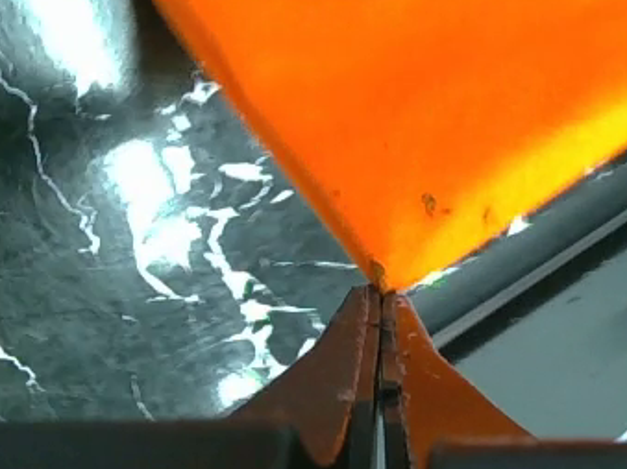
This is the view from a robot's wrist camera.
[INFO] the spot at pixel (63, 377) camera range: 0.221 meters.
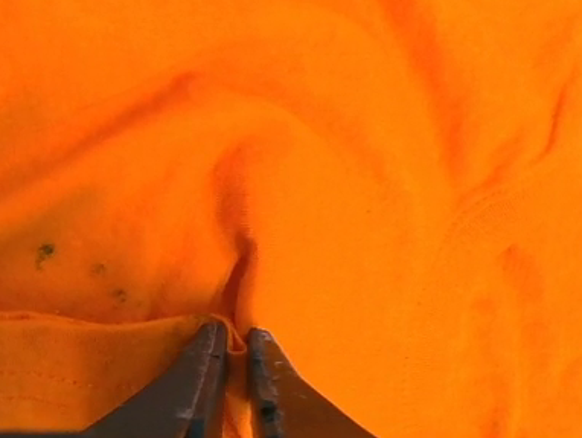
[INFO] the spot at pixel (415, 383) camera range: 0.196 meters.
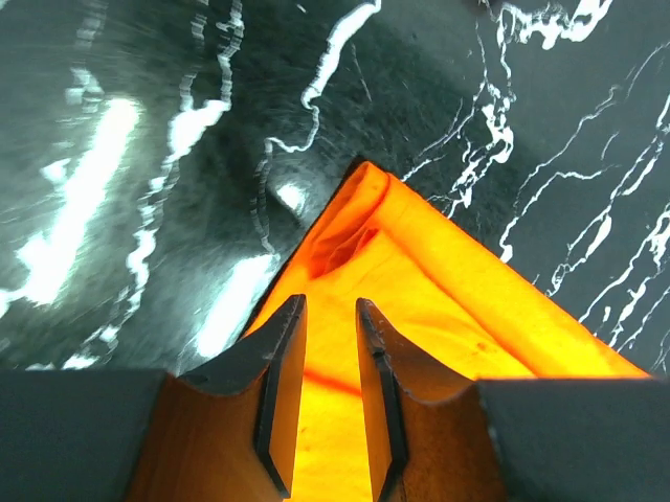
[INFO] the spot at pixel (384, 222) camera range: 0.194 meters.
